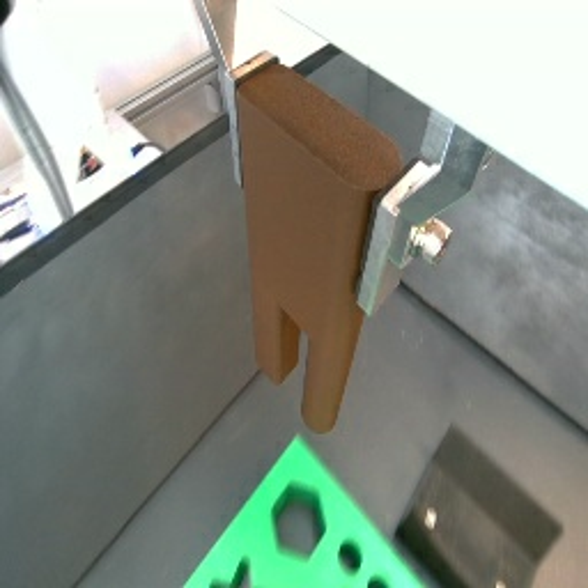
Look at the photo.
Depth to the point at (226, 453), please. Reply in plain English.

From the lens, the point at (226, 453) is about 41.6 cm away.

How far does the camera sit from the point at (501, 552)? Reply in plain English.

In camera coordinates, the point at (501, 552) has a depth of 36.2 cm.

Going by depth from the camera, is the point at (375, 178) the nearer one relative to the point at (559, 141)? Return a boolean.

false

At what distance from the camera does the point at (143, 237) appear? Reply in plain English.

The camera is separated from the point at (143, 237) by 38.1 cm.

